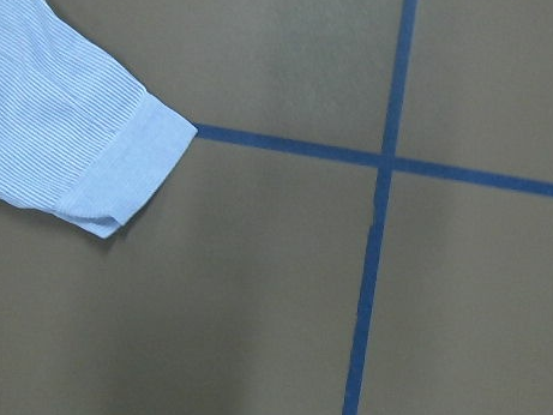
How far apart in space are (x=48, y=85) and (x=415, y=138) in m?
0.257

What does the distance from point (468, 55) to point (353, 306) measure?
0.643 ft

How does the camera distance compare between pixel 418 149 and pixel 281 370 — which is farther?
pixel 418 149

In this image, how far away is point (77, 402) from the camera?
358 millimetres

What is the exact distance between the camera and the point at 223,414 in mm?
357

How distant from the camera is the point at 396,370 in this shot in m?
0.361

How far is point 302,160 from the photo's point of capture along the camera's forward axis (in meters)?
0.386

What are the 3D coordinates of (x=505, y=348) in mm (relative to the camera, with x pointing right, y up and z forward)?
(152, -94, 364)

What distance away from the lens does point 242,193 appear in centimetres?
38.2

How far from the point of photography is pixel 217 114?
0.392 meters

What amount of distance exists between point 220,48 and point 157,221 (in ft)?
0.429

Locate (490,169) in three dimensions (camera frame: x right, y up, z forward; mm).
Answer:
(148, 26, 384)

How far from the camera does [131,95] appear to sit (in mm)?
392

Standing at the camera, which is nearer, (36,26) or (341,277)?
(341,277)

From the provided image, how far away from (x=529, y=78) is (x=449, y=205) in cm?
11.0

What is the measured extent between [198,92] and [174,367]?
0.621 feet

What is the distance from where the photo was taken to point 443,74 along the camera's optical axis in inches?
15.59

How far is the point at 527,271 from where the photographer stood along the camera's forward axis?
37.2 centimetres

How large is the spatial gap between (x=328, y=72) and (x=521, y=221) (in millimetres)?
169

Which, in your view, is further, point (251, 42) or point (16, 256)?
point (251, 42)

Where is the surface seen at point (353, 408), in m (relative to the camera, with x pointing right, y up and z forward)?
(0.050, -0.132, 0.357)
